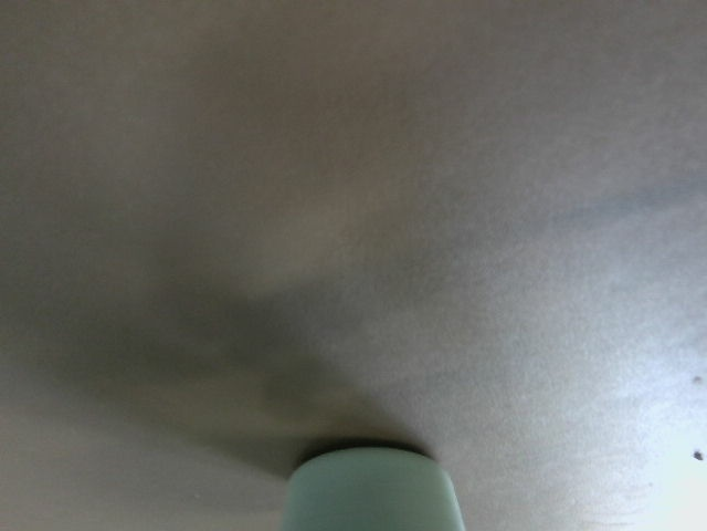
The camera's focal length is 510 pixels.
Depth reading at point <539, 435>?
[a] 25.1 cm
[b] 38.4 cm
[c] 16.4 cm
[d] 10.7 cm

c

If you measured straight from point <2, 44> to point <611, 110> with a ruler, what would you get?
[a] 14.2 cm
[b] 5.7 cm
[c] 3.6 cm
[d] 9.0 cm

d

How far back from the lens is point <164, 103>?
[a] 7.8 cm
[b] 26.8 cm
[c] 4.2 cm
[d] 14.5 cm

a

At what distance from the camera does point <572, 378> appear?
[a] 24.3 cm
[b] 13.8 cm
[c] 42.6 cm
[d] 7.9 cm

b

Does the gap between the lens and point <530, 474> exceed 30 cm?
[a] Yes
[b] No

b

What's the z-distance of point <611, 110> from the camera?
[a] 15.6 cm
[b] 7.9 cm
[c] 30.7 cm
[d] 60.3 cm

b

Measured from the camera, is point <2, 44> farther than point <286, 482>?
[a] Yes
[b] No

b

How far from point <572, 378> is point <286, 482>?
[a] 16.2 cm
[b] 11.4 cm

b

